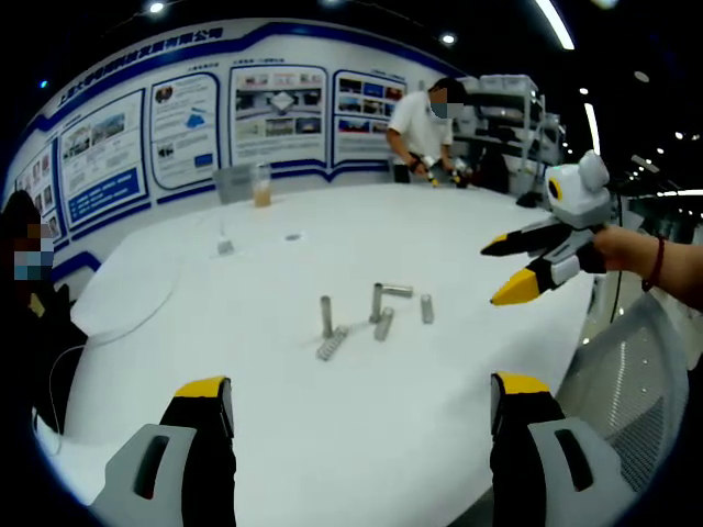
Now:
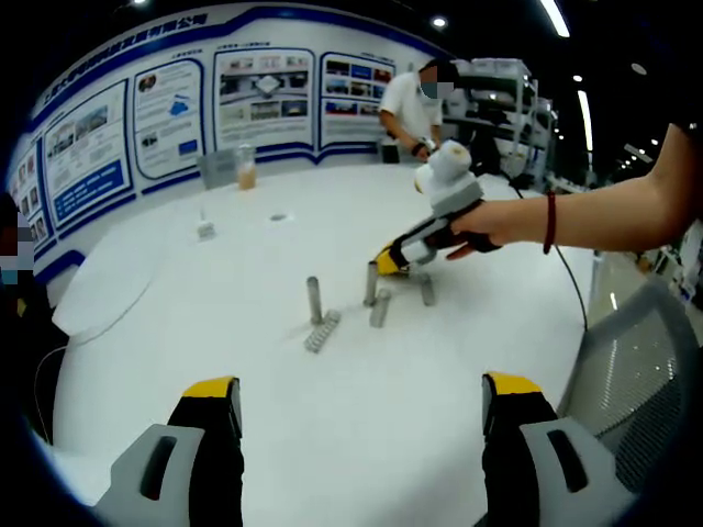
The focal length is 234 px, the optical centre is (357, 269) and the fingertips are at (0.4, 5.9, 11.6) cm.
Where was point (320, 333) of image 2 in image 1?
[330, 344]
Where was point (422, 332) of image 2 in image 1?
[423, 346]
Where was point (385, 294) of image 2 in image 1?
[389, 312]
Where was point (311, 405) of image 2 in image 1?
[319, 406]
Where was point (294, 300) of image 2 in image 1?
[307, 315]
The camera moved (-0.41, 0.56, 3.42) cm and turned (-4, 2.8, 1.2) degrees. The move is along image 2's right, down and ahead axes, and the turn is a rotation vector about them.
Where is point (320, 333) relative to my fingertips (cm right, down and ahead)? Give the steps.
Same point in image 1: (330, 344)
Lens distortion: small
Corrected for the turn = (330, 344) rotated by (4, -2.8, -1.2) degrees = (320, 327)
Shift in y = 327 - 333 = -6 px, too small to triangulate
Depth ≈ 23.6 cm
Right of the camera ≈ -3.8 cm
Down from the camera ≈ 6.7 cm
From the fingertips = (right, down, depth) - fingertips = (-3.8, 6.7, 23.6) - (0.4, 5.9, 11.6) = (-4.2, 0.8, 12.0) cm
Between the fingers? no
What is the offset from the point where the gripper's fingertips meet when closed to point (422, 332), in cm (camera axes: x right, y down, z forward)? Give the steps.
Same point in image 1: (423, 346)
Lens distortion: too large to triangulate
Depth ≈ 24.5 cm
Right of the camera ≈ 7.2 cm
Down from the camera ≈ 7.0 cm
From the fingertips = (right, down, depth) - fingertips = (7.2, 7.0, 24.5) - (0.4, 5.9, 11.6) = (6.8, 1.1, 12.9) cm
Between the fingers? no
